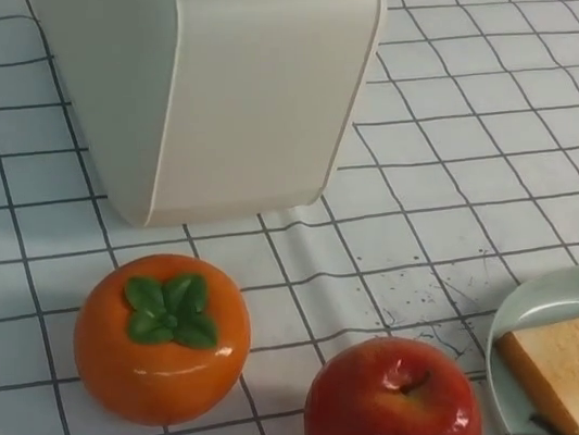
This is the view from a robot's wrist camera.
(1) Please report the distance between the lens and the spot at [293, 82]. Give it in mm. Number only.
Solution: 488
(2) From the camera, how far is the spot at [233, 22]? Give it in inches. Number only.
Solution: 17.7
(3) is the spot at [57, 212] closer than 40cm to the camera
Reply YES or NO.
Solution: NO
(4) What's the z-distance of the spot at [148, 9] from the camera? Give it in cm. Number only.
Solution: 45.5
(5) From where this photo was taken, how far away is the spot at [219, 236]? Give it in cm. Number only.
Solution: 59.3
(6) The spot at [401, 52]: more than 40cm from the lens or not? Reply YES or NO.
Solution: YES
